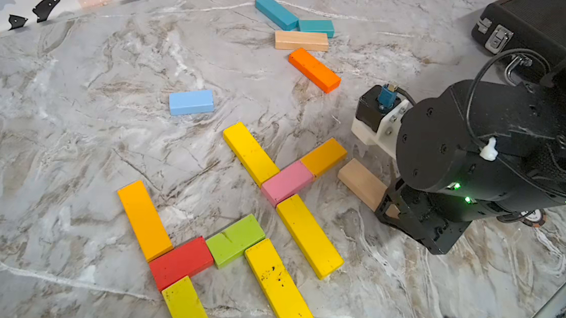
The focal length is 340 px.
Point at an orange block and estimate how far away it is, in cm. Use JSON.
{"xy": [310, 66], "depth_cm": 52.9}
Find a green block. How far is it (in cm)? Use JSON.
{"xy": [229, 244], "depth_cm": 36.8}
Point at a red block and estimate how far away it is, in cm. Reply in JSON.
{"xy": [181, 263], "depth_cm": 35.3}
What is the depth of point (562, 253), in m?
0.40
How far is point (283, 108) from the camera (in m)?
0.50
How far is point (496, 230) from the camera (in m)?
0.41
